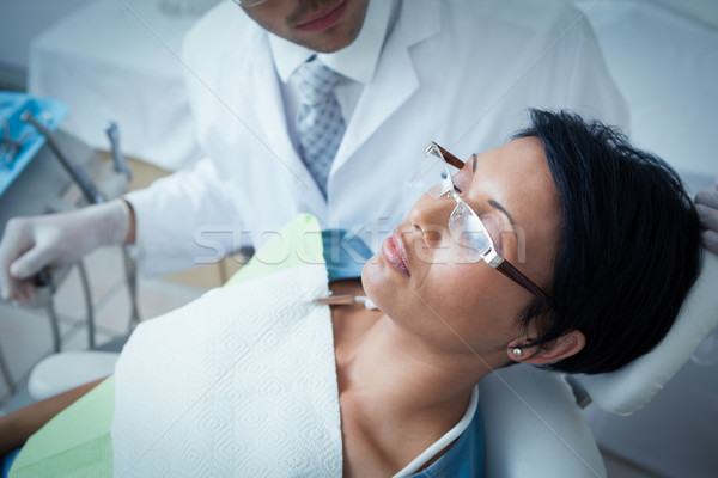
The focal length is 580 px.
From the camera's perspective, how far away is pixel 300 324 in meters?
0.93

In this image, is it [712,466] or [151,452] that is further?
[712,466]

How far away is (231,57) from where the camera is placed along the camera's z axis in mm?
1165

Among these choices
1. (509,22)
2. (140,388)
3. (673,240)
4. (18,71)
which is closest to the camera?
(673,240)

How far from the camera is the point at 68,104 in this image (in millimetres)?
2025

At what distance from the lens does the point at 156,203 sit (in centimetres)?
122

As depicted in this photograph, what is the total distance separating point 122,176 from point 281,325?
0.60m

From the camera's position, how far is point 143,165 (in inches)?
82.1

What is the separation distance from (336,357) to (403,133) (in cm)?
44

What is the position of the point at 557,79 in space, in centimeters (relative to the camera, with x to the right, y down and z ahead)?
(36, -29, 106)

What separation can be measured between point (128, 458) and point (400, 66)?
0.78 metres

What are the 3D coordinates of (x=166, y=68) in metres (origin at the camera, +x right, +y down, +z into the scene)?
(-0.61, -0.54, 1.83)

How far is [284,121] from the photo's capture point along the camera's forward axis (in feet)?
3.65

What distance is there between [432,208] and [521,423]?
0.32 metres

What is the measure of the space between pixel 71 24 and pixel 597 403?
2013mm

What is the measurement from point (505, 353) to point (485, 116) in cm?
48

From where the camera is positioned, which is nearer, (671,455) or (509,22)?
(509,22)

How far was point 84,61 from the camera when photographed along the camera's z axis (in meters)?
1.90

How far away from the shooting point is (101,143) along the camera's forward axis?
207cm

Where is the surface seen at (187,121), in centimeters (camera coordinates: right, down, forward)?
(-57, -39, 192)

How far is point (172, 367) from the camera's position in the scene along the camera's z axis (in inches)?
34.4

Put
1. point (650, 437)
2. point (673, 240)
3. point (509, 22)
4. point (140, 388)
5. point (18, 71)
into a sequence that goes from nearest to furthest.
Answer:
point (673, 240) < point (140, 388) < point (509, 22) < point (650, 437) < point (18, 71)

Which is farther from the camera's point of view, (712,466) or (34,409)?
(712,466)
